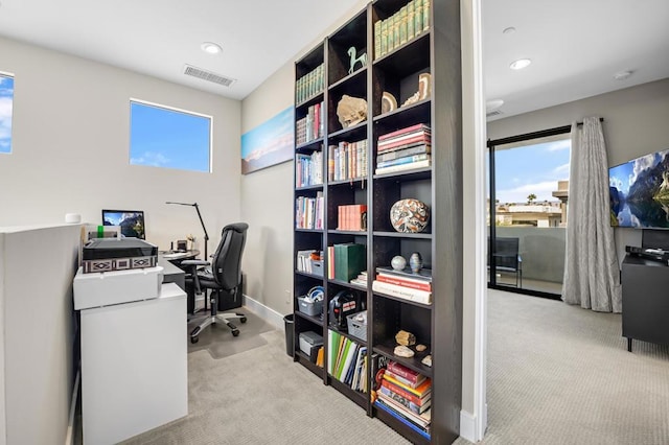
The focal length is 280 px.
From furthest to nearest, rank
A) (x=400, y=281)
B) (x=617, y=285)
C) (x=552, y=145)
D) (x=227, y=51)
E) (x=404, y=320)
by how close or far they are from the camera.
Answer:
(x=552, y=145), (x=617, y=285), (x=227, y=51), (x=404, y=320), (x=400, y=281)

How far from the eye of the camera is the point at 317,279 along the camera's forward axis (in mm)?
2314

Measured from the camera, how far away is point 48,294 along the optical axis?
102cm

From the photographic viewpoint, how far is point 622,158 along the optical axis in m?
3.42

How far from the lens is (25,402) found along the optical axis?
0.79m

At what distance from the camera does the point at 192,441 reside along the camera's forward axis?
1423mm

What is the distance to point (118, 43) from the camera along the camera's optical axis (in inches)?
107

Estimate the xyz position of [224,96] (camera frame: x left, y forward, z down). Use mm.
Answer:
(1509, 3852, -1723)

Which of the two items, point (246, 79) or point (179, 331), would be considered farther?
point (246, 79)

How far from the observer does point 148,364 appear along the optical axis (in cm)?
147

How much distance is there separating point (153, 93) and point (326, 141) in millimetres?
2674

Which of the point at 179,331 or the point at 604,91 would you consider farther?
the point at 604,91

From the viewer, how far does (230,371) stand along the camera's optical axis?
2.09m

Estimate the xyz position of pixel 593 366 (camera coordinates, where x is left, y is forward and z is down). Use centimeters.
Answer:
(-199, 216, 110)

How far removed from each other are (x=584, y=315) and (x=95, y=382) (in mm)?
4554

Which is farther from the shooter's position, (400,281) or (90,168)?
(90,168)

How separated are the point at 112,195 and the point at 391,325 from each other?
10.7 ft

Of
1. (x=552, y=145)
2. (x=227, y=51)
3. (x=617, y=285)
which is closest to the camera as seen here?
(x=227, y=51)

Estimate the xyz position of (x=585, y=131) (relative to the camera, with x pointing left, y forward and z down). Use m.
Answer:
(-3.22, 3.60, -1.17)

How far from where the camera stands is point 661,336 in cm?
223

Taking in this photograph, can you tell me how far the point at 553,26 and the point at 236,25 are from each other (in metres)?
2.69

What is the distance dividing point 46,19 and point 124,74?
0.81 metres

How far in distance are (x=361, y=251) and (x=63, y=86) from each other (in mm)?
3471
